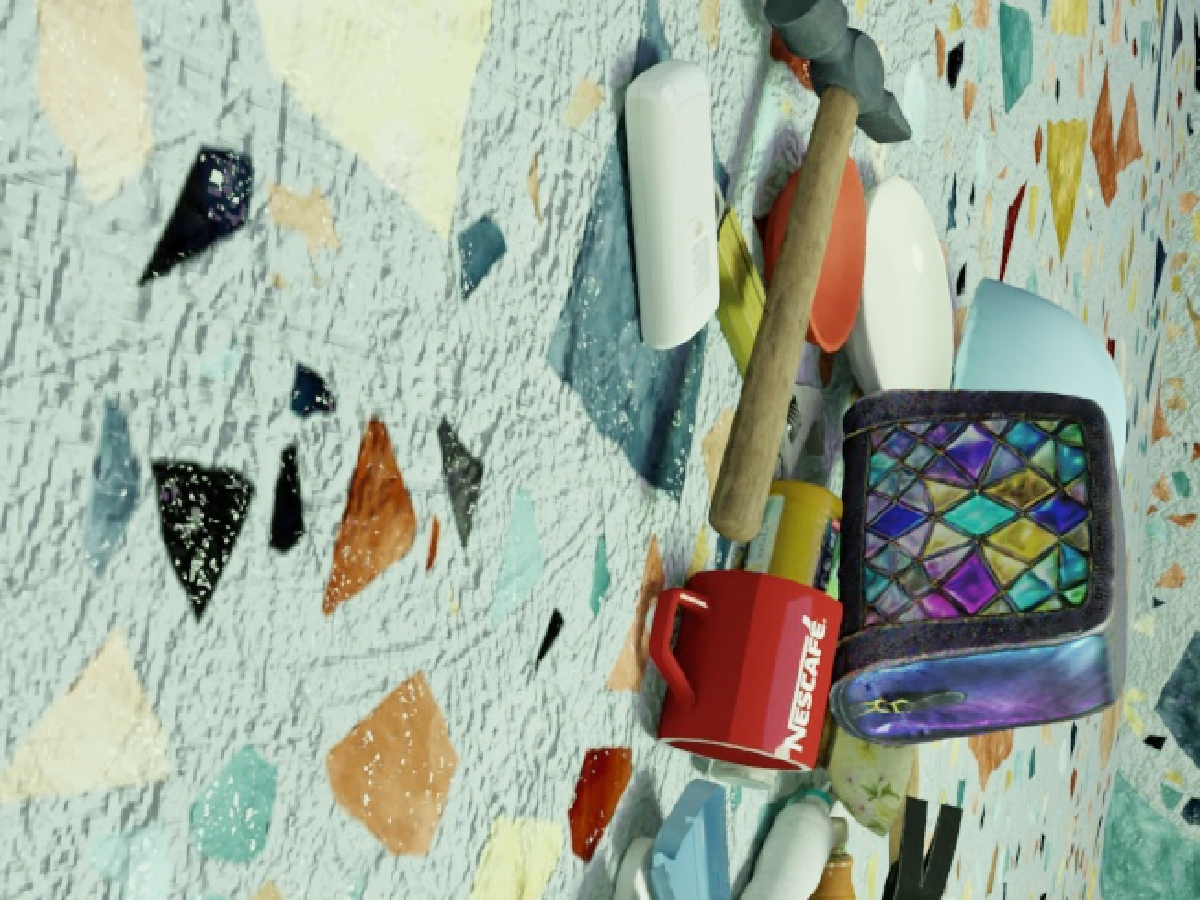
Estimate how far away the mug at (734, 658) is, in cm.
93.6
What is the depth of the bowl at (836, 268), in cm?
104.2
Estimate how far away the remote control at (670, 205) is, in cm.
84.7
